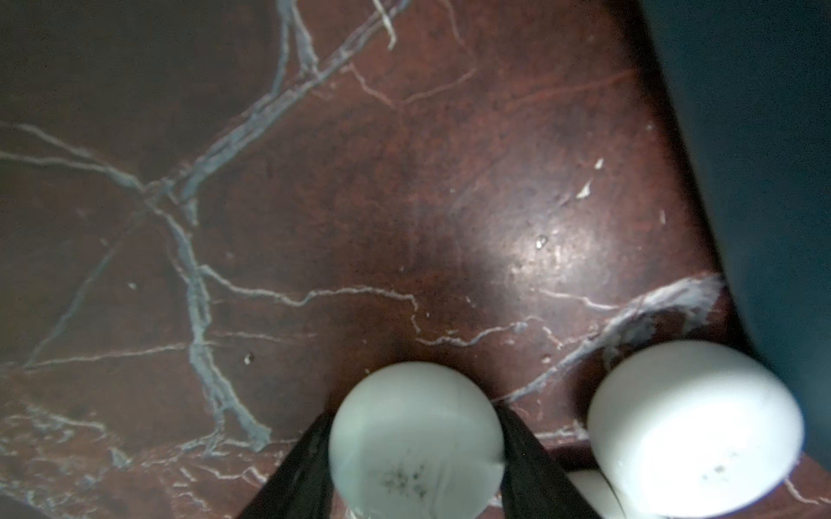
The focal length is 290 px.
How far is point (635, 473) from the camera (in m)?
0.076
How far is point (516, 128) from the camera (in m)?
0.068
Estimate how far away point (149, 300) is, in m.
0.082
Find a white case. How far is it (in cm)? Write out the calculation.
Position in the image: (413, 440)
Edges: (329, 440), (503, 440)
Size in pixels = 503 - 329 = 174 px
Actual size ~ 4.8 cm
Distance from the camera = focal length * actual size / size in pixels = 290 * 4.8 / 174 = 8.0 cm
